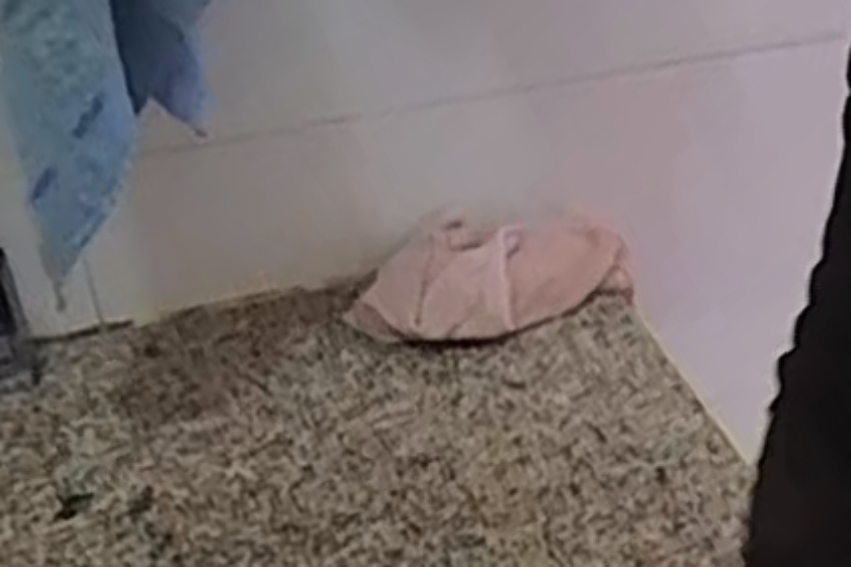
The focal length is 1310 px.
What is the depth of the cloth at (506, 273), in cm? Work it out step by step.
Edges: (356, 297), (632, 287)
True size: about 18.1 cm
Size in pixels = sqrt((632 - 356)^2 + (297 - 287)^2) = 276 px
Distance = focal length * true size / size in pixels = 1310 * 18.1 / 276 = 85.9 cm
